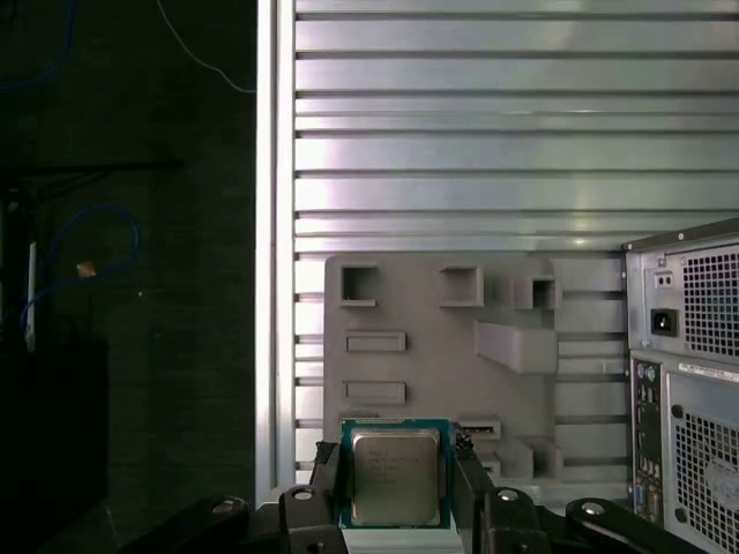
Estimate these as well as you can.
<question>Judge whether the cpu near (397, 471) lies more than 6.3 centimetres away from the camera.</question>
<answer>Yes.</answer>
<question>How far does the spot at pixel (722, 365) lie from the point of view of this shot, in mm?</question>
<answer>324 millimetres.</answer>
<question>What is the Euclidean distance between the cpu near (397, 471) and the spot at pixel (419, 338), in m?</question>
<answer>0.282 metres.</answer>
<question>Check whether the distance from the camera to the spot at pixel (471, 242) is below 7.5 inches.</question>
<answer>No.</answer>
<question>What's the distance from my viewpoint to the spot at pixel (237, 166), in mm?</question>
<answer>1296 millimetres.</answer>
